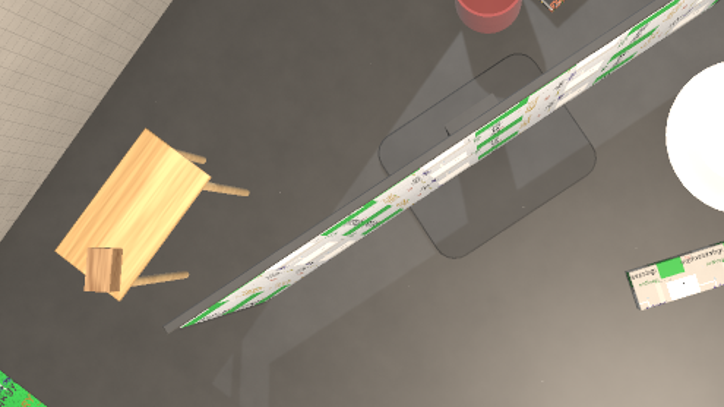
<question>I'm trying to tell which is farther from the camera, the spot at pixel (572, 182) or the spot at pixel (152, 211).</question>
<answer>spot at pixel (572, 182)</answer>
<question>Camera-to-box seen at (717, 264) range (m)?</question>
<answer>1.26</answer>
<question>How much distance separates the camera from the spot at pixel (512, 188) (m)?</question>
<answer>1.31</answer>
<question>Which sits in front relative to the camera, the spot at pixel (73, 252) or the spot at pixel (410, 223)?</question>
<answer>spot at pixel (73, 252)</answer>
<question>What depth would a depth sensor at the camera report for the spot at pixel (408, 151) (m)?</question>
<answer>1.33</answer>
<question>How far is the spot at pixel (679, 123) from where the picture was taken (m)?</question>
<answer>1.29</answer>
